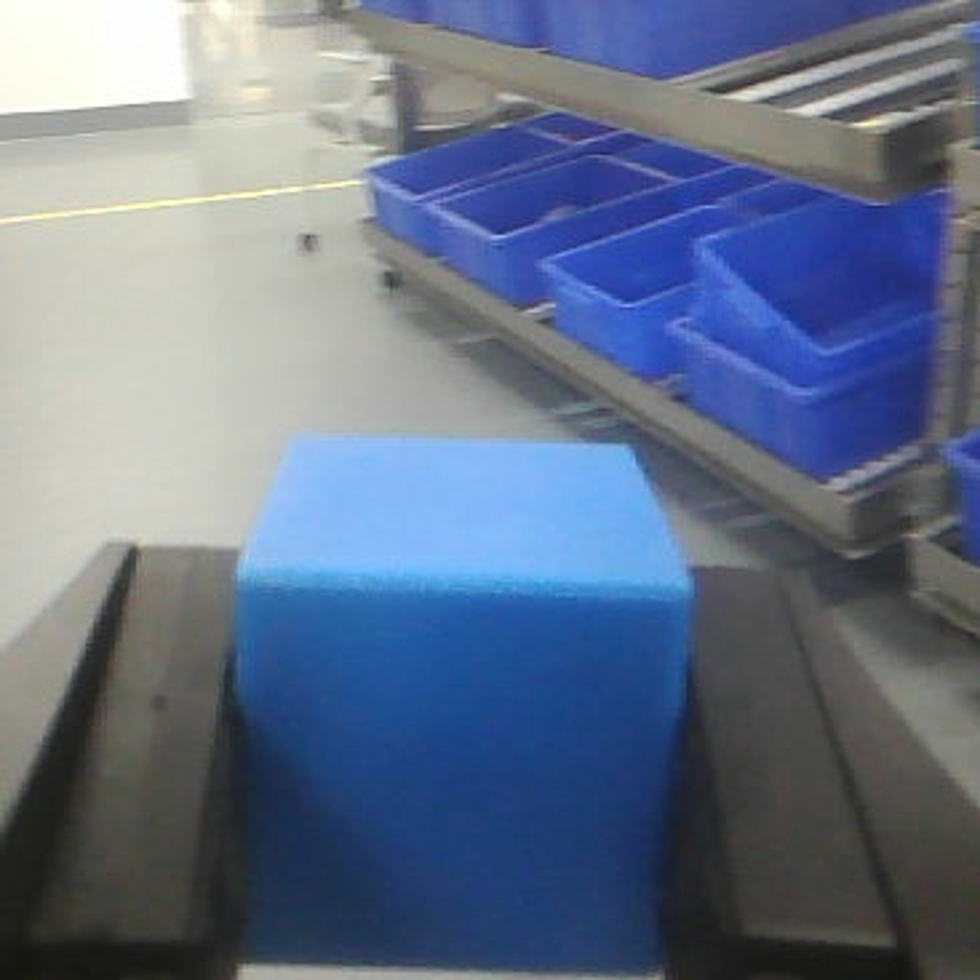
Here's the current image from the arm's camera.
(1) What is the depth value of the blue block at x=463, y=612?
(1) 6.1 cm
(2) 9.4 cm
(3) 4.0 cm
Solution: (2) 9.4 cm
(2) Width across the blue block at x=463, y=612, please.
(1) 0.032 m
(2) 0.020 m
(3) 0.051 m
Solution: (1) 0.032 m
